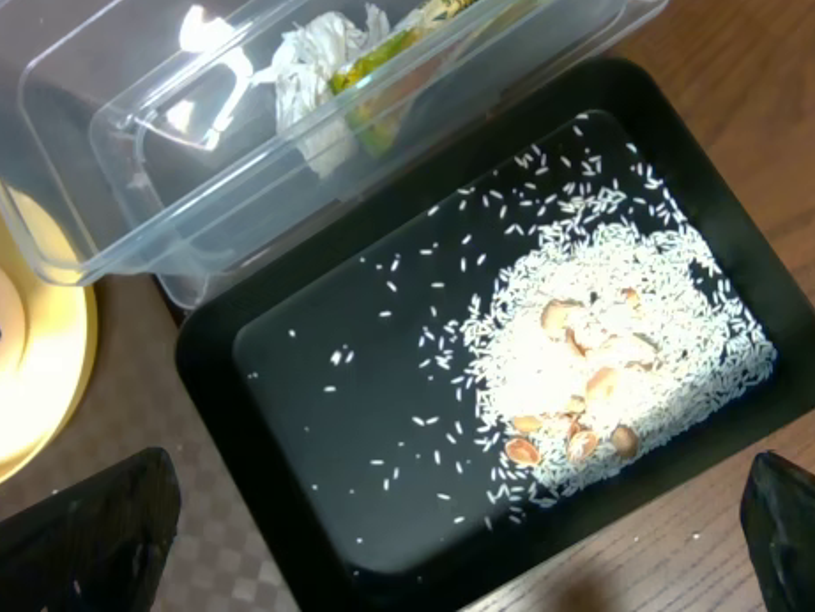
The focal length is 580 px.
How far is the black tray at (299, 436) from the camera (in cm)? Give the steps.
Real size ≈ 28.2 cm
Edge pixels: (249, 505), (741, 210)
Size in pixels = √((741 - 249)² + (505 - 210)²) = 574 px
Distance from the camera = focal length · real size / size in pixels = 580 · 28.2 / 574 = 28.5 cm
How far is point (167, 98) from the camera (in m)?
0.34
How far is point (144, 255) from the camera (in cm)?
24.8
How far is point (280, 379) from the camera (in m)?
0.32
